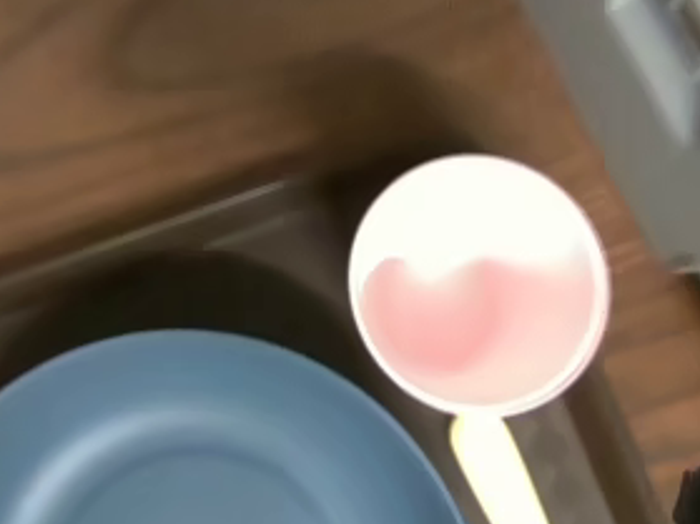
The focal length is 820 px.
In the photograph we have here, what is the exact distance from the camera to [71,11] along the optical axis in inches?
13.63

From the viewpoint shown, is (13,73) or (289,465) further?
(13,73)

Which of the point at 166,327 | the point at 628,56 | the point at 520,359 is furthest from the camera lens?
the point at 166,327

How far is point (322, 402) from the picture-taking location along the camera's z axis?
288 mm

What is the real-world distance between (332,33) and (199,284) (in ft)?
0.401

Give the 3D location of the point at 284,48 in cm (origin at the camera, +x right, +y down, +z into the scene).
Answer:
(-2.9, -9.2, 34.7)

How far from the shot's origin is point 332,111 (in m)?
0.343

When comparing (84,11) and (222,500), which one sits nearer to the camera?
(222,500)

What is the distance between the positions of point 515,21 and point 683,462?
19.1 cm

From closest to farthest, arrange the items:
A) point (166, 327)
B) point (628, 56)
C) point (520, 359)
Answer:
point (520, 359), point (628, 56), point (166, 327)

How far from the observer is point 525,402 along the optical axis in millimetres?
240

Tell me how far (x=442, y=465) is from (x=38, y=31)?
0.249 m

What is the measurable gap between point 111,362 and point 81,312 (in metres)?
0.049

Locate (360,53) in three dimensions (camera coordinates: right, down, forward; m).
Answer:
(0.004, -0.090, 0.348)

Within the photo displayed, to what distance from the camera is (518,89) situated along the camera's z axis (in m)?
0.348

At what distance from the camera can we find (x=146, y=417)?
312 millimetres

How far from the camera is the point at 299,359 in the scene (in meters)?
0.276

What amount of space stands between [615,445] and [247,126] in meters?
0.194

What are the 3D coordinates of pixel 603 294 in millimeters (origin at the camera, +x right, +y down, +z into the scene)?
(73, 9, 245)

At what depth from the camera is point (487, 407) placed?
24.0 centimetres

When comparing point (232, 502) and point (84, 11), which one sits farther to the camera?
point (84, 11)

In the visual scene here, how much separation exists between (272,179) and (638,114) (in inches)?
5.64

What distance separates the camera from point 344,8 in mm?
351
